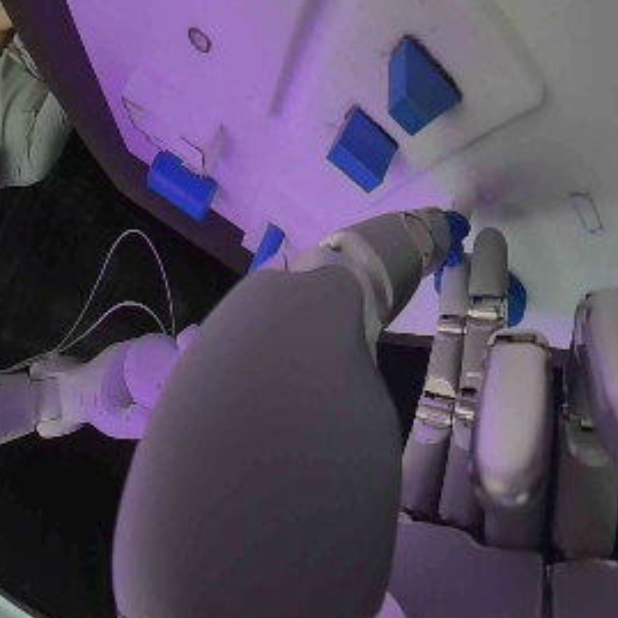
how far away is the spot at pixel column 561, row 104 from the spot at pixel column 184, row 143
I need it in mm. Approximately 203 millimetres.
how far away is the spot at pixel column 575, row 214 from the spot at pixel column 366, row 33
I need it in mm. Approximately 95 millimetres.
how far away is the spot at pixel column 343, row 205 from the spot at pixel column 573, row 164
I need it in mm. Approximately 134 millimetres.
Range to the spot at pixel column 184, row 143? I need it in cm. Its depth is about 19.2 centimetres.
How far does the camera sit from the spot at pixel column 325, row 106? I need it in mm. 120 millimetres from the camera.
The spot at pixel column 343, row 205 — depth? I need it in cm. 19.3 centimetres or so.
